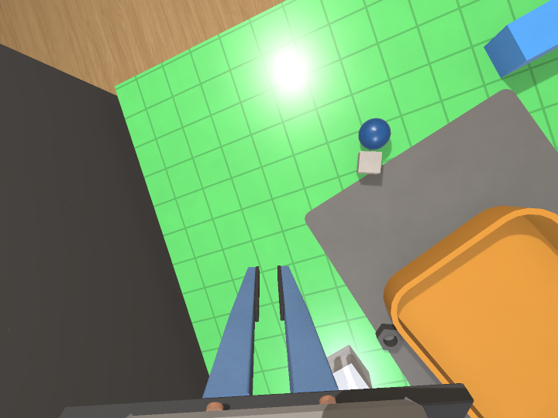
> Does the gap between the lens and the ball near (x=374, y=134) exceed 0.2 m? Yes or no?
Yes
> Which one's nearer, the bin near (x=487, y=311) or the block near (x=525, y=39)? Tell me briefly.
Should be the block.
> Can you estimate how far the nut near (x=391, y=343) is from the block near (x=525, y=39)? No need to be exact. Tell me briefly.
approx 0.42 m
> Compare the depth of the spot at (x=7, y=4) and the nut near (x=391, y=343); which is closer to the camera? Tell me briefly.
The nut near (x=391, y=343), I think.
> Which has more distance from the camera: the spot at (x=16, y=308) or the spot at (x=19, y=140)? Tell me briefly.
I'd go with the spot at (x=19, y=140).
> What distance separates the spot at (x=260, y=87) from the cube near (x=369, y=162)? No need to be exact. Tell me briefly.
The distance is about 0.21 m.
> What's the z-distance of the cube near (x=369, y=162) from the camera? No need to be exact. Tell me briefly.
I'd say 0.36 m.
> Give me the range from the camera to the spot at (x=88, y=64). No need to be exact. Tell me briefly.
Estimated at 1.44 m.
